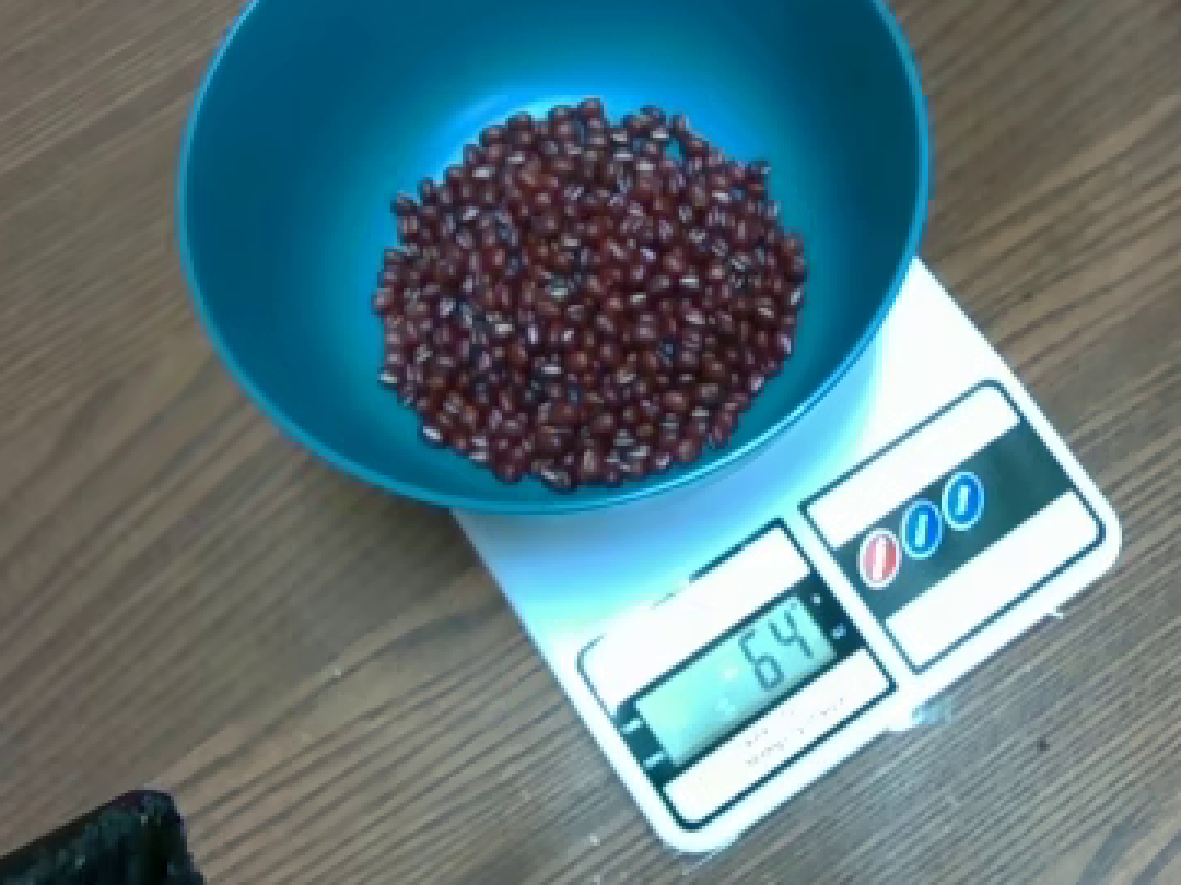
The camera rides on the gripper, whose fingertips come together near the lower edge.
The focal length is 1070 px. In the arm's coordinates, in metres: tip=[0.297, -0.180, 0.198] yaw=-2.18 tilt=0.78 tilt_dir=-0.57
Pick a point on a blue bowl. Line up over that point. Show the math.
Blue bowl: pixel (490, 1)
Where the gripper would land: (734, 839)
Gap right in the picture ≈ -0.066 m
Gap up in the picture ≈ 0.214 m
Picture right, in the arm's axes = (cos(yaw), sin(yaw)) = (cos(-2.18), sin(-2.18)) = (-0.572, -0.820)
Picture up, in the arm's axes = (-sin(yaw), cos(yaw)) = (0.820, -0.572)
Move = gap right × picture right + gap up × picture up = -0.066 × (-0.572, -0.820) + 0.214 × (0.820, -0.572) = (0.213, -0.068) m
New position = tip + move = (0.297, -0.180) + (0.213, -0.068) = (0.510, -0.248) m
Length of the move = √(0.213² + (-0.068)²) = 0.224 m
Lined up already (within 0.02 m)? 0.224 ≥ 0.02, so no
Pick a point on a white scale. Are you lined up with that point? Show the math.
White scale: pixel (766, 604)
Where the gripper would land: (734, 839)
Gap right in the picture ≈ 0.009 m
Gap up in the picture ≈ 0.061 m
Picture right, in the arm's axes = (cos(yaw), sin(yaw)) = (cos(-2.18), sin(-2.18)) = (-0.572, -0.820)
Picture up, in the arm's axes = (-sin(yaw), cos(yaw)) = (0.820, -0.572)
Move = gap right × picture right + gap up × picture up = 0.009 × (-0.572, -0.820) + 0.061 × (0.820, -0.572) = (0.045, -0.042) m
New position = tip + move = (0.297, -0.180) + (0.045, -0.042) = (0.342, -0.222) m
Length of the move = √(0.045² + (-0.042)²) = 0.062 m
Lined up (within 0.02 m)? 0.062 ≥ 0.02, so no
